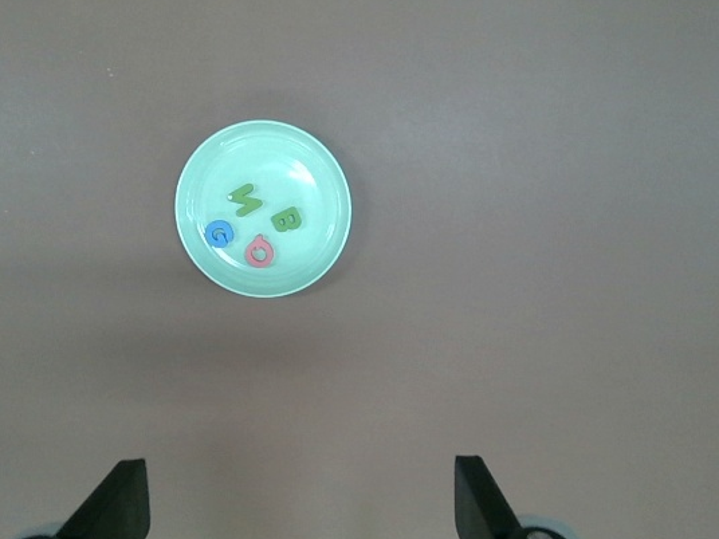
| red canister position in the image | red canister not found |
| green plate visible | 1 |
